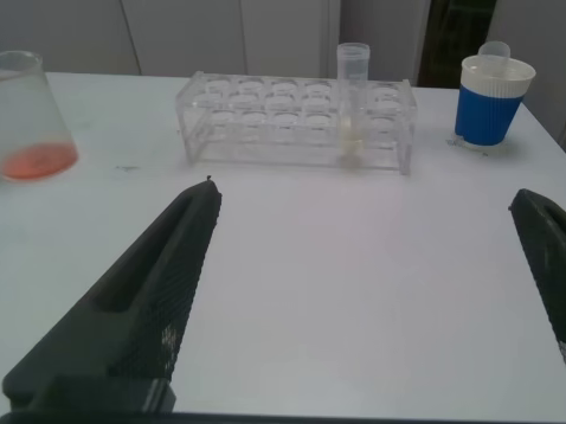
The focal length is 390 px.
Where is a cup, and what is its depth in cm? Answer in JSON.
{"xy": [495, 78], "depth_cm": 39.8}
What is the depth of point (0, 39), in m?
1.151
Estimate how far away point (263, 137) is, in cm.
39.7
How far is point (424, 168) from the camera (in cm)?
42.5
